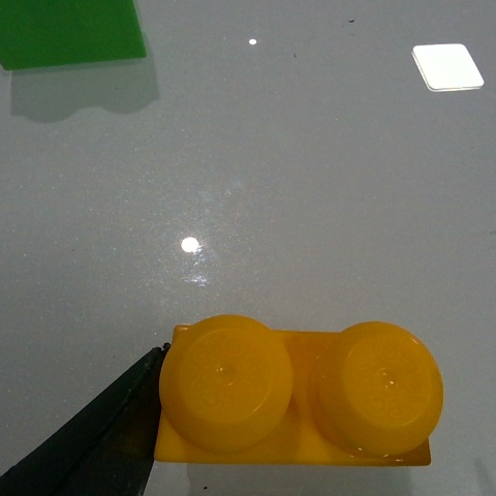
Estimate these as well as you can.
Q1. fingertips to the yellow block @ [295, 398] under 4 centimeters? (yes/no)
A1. Yes

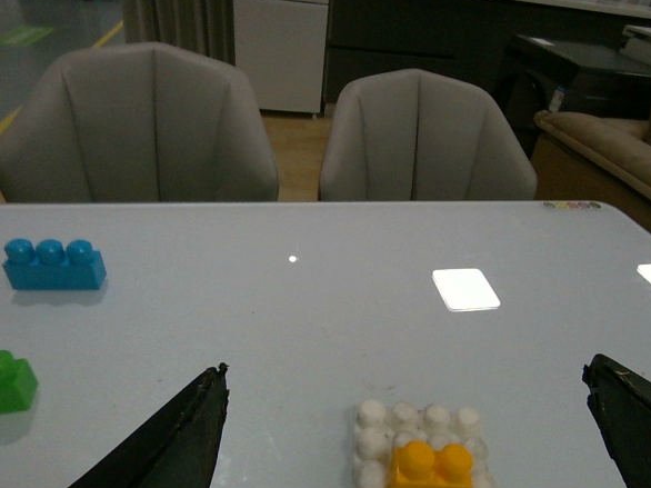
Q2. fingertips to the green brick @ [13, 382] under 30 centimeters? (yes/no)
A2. No

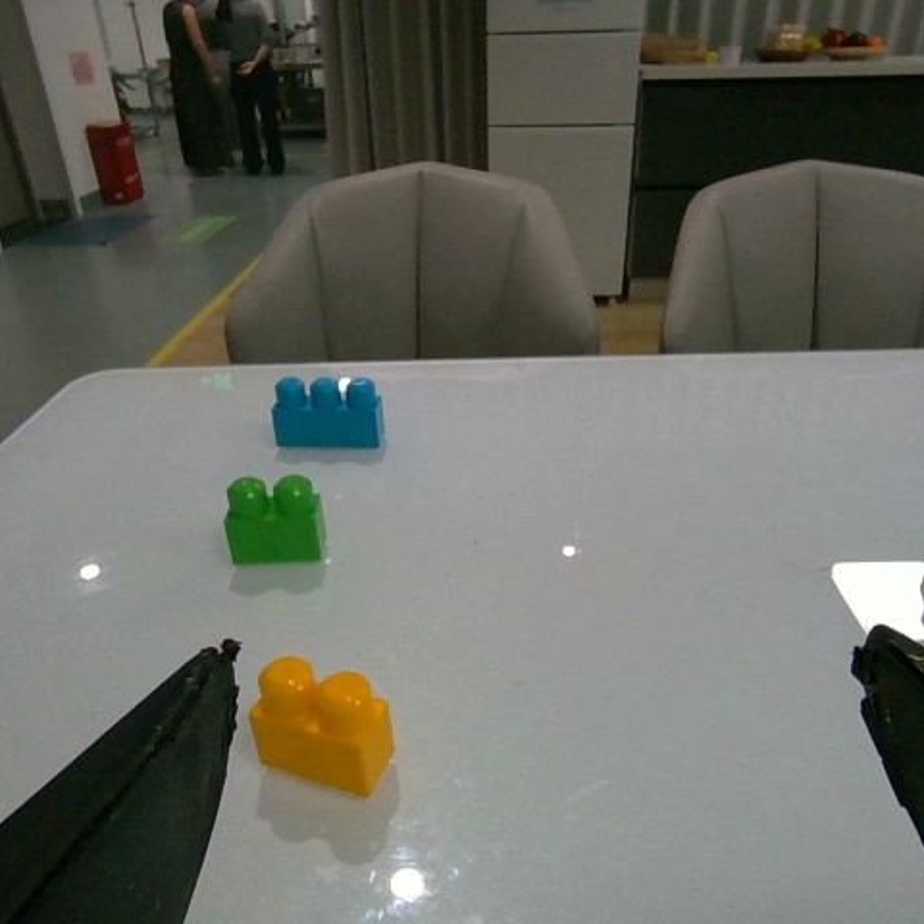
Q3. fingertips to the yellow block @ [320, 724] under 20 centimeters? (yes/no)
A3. No

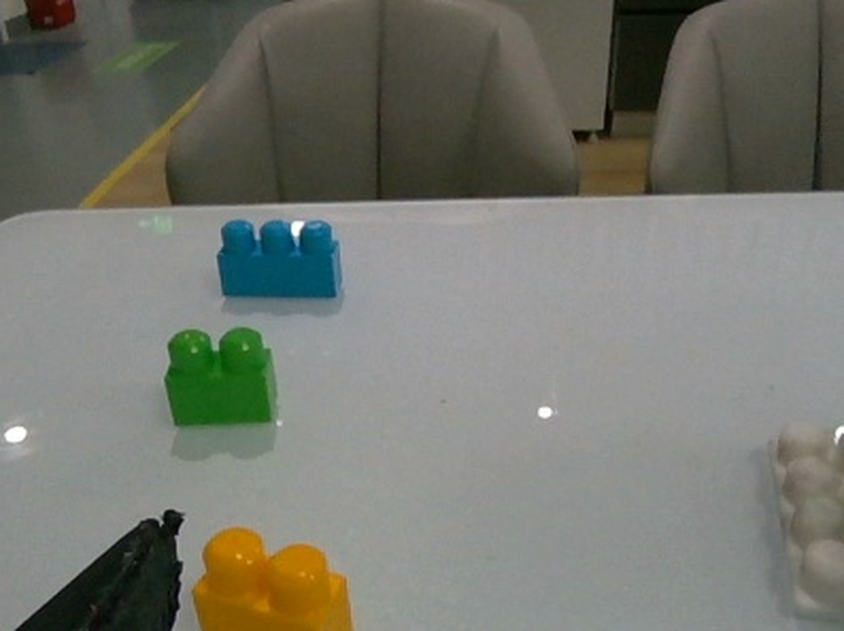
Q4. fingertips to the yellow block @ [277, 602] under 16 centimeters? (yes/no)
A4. No

